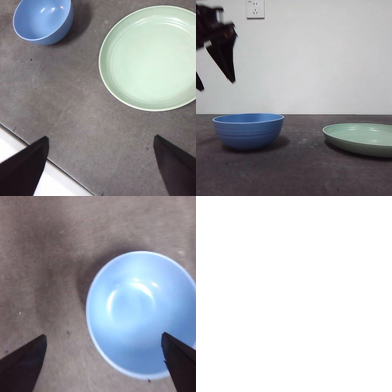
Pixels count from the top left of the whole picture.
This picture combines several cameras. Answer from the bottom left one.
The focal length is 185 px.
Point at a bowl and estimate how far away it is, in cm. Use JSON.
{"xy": [145, 314], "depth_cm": 25.1}
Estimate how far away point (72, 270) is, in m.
0.25
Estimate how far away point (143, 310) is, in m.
0.25
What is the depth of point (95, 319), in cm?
21.8
